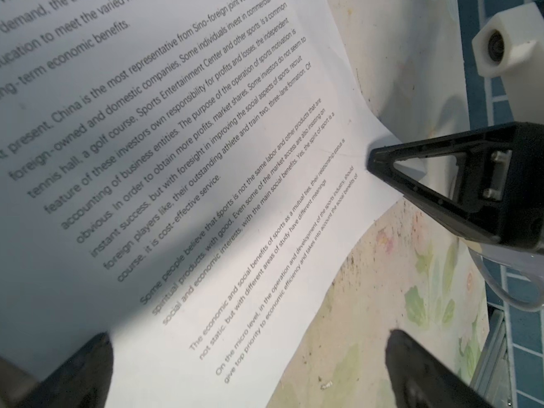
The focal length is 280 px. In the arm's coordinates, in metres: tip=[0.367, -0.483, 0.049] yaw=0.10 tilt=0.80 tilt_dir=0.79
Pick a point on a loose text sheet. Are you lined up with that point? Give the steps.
Loose text sheet: pixel (162, 127)
Spot straight below the gripper: (198, 307)
Error right in the picture ≈ -0.017 m
Error up in the picture ≈ 0.071 m
Picture right, in the arm's axes = (cos(yaw), sin(yaw)) = (cos(0.10), sin(0.10)) = (0.995, 0.100)
Picture up, in the arm's axes = (-sin(yaw), cos(yaw)) = (-0.100, 0.995)
Move = error right × picture right + error up × picture up = -0.017 × (0.995, 0.100) + 0.071 × (-0.100, 0.995) = (-0.024, 0.069) m
Target = tip + move = (0.367, -0.483) + (-0.024, 0.069) = (0.343, -0.414) m
Length of the move = √((-0.024)² + 0.069²) = 0.073 m
Lined up (within 0.02 m)? 0.073 ≥ 0.02, so no
